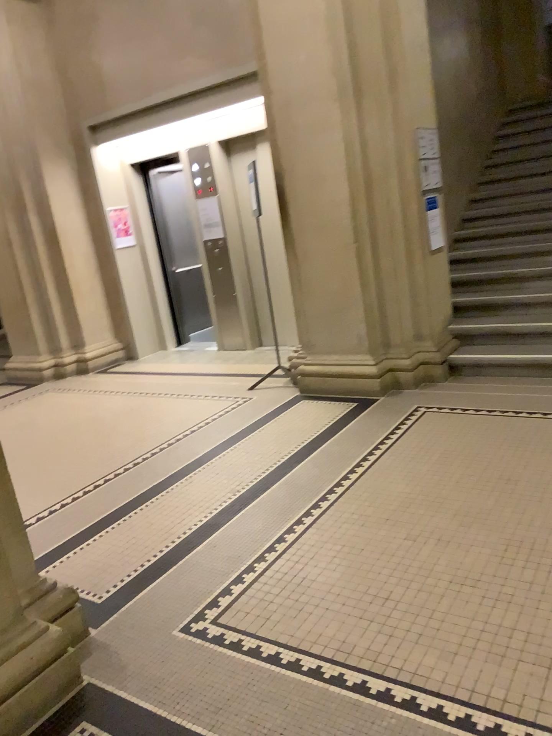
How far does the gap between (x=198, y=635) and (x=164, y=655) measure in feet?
0.45

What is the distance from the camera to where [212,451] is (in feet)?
12.9

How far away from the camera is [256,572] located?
251cm

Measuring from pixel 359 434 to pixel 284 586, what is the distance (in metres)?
1.54

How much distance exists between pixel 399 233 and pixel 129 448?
8.10ft

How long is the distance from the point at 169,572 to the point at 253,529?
0.45 metres

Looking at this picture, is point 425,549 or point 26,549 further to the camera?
point 425,549

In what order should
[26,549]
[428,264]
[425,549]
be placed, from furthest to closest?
[428,264]
[425,549]
[26,549]

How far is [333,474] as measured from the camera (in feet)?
10.8

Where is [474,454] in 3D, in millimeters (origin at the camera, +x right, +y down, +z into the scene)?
(1070, 505, 3271)

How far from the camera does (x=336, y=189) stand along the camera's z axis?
4289 millimetres

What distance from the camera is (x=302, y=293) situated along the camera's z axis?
15.5ft

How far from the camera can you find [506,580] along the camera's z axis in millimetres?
2209

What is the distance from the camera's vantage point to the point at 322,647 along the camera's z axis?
6.65 ft

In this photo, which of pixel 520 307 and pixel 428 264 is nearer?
pixel 428 264

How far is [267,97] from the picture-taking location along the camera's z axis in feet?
14.9

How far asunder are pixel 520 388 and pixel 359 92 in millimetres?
2309

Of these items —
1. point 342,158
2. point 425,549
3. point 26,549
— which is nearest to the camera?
point 26,549

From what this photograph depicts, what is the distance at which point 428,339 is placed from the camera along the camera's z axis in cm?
470

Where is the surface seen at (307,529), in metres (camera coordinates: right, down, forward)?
(0.15, 0.77, 2.79)

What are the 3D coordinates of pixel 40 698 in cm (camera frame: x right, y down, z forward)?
(-74, 107, 192)

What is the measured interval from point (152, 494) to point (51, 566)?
730mm

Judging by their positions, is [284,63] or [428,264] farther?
[428,264]
